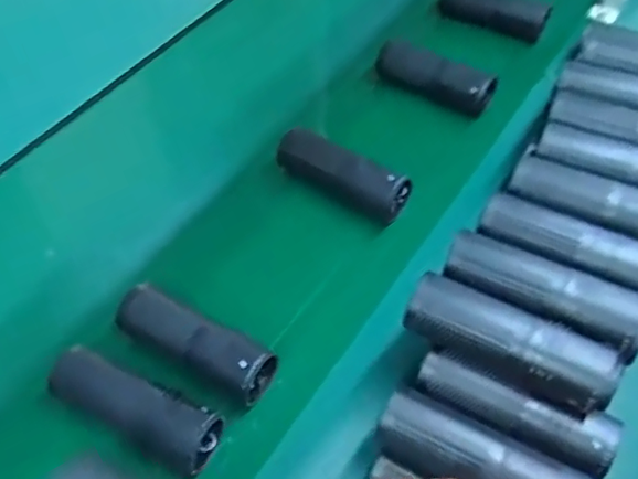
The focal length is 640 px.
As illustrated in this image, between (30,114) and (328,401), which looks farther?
(30,114)

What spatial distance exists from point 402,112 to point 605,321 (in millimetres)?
458

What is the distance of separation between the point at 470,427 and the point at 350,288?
20.9cm

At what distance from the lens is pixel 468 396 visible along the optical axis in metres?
0.536

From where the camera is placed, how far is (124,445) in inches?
22.71

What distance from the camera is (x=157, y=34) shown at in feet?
3.478

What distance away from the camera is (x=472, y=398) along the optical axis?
53.5 cm

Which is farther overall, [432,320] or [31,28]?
[31,28]

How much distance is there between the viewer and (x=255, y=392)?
0.623 meters

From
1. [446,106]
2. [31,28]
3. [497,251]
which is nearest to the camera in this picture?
[497,251]

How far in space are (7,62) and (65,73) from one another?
10.2 cm

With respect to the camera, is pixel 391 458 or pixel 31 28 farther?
pixel 31 28

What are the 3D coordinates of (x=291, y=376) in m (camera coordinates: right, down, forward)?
(-0.028, 0.142, 0.663)

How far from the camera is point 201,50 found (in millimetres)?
1054

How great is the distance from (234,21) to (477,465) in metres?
0.867

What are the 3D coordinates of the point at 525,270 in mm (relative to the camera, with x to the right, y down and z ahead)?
(177, 27, 548)

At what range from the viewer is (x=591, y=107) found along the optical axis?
0.678 meters

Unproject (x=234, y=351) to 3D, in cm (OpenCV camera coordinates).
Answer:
(-8.0, 10.7, 61.1)

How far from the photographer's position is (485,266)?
0.556m

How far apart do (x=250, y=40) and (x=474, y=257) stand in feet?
2.365

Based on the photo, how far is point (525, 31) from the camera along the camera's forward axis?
0.984 meters

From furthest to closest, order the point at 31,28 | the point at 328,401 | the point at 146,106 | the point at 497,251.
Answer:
1. the point at 31,28
2. the point at 146,106
3. the point at 328,401
4. the point at 497,251

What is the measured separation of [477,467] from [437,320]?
0.385 feet
